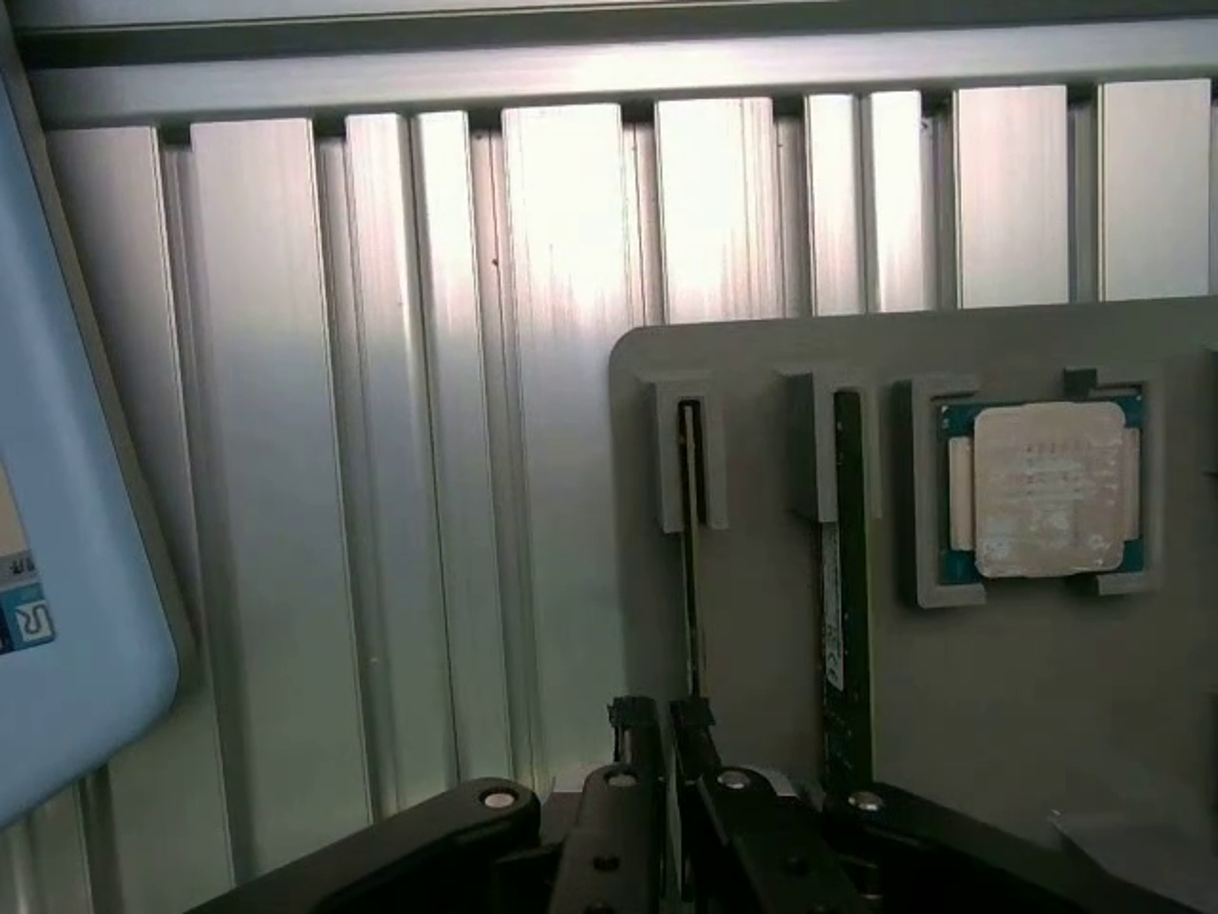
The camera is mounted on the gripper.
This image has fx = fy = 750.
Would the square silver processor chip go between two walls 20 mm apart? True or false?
False
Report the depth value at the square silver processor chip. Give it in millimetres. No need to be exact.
Estimated at 184 mm.
